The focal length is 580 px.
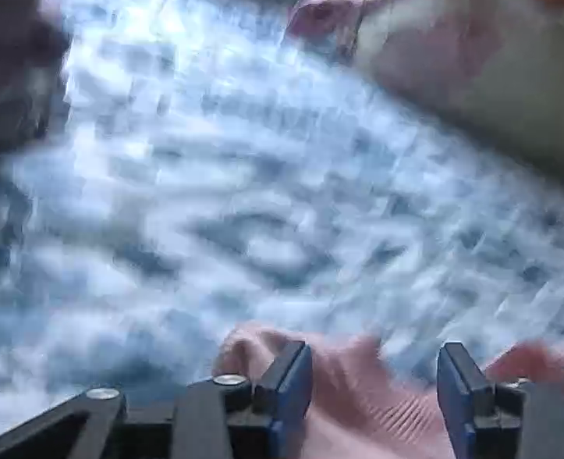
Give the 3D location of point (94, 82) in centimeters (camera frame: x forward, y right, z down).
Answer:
(46.4, -16.1, -12.1)

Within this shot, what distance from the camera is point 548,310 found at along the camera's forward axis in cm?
39.1

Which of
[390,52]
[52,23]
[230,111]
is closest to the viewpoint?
[52,23]

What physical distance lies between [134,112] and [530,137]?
25.05 inches

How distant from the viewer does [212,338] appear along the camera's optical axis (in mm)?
240

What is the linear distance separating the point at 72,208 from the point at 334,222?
6.94 inches

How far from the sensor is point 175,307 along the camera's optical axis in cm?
24.9

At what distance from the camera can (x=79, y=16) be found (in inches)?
26.11

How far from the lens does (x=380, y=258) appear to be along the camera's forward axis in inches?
14.39

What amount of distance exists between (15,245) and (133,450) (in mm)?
176

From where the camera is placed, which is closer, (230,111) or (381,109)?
(230,111)

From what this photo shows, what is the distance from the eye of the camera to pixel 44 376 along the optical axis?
18.5cm

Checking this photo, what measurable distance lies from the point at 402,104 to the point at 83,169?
65.8cm

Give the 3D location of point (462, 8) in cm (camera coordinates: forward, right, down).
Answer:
(82.5, 27.2, -34.5)

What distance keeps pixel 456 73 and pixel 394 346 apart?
669 millimetres

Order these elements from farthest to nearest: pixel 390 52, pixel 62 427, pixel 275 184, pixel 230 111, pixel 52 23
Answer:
pixel 390 52
pixel 230 111
pixel 275 184
pixel 52 23
pixel 62 427

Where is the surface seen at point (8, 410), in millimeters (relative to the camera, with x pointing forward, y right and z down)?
(166, -90, 57)

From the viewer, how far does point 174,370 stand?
214mm

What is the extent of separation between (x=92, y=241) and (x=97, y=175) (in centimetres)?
7.2

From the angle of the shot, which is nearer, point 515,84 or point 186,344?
point 186,344

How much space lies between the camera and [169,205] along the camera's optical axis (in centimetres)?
32.5

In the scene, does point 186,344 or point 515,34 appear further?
point 515,34

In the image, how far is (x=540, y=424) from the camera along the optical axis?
83mm
